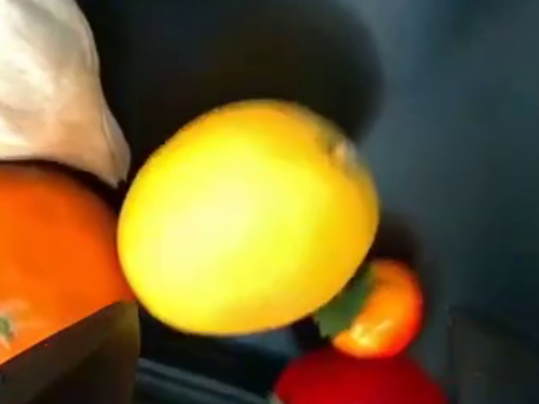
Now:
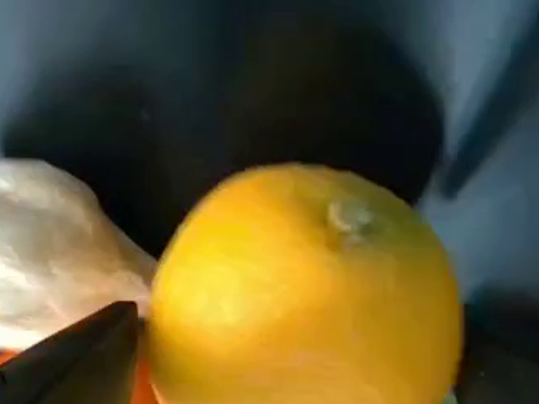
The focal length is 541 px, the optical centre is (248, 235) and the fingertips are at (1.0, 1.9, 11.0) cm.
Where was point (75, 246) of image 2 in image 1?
[79, 68]
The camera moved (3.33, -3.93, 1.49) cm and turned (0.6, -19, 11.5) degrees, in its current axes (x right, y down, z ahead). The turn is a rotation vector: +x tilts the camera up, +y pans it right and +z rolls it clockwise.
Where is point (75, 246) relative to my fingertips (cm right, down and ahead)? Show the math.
Match in image 1: (79, 68)
Lens distortion: small
Without the rotation = (79, 68) rotated by (-0.6, 19, -11.5) degrees = (235, 100)
Shift in x = 235 − 75 = 160 px
Pixels from centre = 235 − 248 = -13 px
Depth = (focal length × move right − pixels from centre × move ahead) / shift = (541 × 3.33 − (-13) × 1.49) / 160 = (1801.53 − (-19.37)) / 160 = 1820.9 / 160 = 11.4 cm
Right of the camera = (x − centre x) × depth / focal length = (75 − 248) × 11.4 / 541 = -3.6 cm
Down from the camera = (y − centre y) × depth / focal length = (246 − 235) × 11.4 / 541 = 0.2 cm
Offset = (right, down, depth) − fingertips = (-3.6, 0.2, 11.4) − (1.0, 1.9, 11.0) = (-4.6, -1.7, 0.4) cm
Between the fingers? maybe
